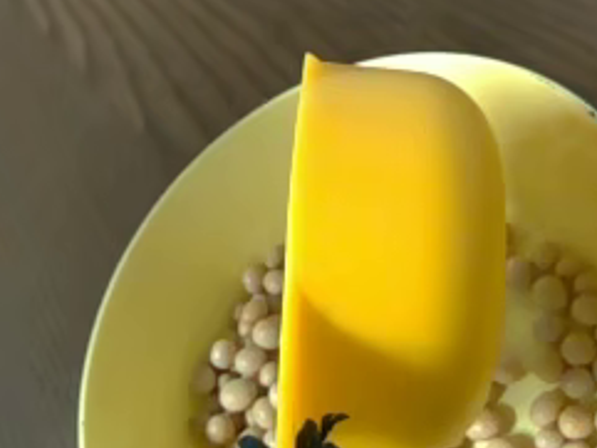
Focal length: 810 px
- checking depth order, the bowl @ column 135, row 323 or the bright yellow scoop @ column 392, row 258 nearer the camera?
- Looks like the bright yellow scoop.
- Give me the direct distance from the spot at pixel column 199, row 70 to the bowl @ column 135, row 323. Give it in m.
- Straight line: 0.189 m.
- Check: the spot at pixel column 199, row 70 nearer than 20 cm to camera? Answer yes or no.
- No.
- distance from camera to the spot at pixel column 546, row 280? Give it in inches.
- It's about 6.7 in away.
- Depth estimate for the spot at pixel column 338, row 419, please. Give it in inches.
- The depth is 3.8 in.
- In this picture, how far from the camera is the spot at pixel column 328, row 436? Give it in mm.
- 102 mm, roughly.
